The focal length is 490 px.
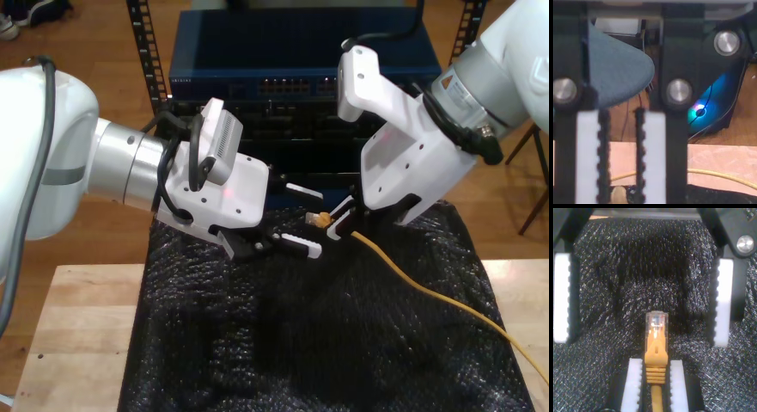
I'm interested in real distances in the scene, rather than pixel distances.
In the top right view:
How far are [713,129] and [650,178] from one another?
1890 millimetres

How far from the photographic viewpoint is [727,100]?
187.7cm

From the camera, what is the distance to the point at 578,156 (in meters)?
0.147

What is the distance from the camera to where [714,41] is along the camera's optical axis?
0.147 meters

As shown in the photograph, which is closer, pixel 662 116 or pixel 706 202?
pixel 662 116

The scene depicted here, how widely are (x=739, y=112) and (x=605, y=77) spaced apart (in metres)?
0.962

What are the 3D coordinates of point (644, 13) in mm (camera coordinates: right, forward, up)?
(-3, 151, 27)

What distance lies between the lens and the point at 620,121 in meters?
1.985

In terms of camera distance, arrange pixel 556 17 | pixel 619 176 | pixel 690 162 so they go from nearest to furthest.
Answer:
pixel 556 17 → pixel 619 176 → pixel 690 162

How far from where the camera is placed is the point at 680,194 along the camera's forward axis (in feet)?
0.499

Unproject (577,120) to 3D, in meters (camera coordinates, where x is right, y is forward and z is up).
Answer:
(-0.023, 0.147, -0.006)

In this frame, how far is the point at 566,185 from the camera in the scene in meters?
0.148

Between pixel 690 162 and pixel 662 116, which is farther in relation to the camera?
pixel 690 162

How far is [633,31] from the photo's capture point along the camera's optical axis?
2.254m

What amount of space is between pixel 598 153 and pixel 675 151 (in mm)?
24

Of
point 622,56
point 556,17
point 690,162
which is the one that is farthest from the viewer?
point 622,56

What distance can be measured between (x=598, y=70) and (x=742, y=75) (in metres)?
0.654

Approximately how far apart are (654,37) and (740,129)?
0.581 m

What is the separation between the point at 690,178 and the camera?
0.679 metres

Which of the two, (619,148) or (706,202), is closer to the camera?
(706,202)

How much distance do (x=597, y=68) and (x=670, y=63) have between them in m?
1.288

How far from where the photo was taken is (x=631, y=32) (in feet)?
7.406

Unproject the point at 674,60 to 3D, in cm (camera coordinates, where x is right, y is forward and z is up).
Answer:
(0.6, 14.4, 1.2)
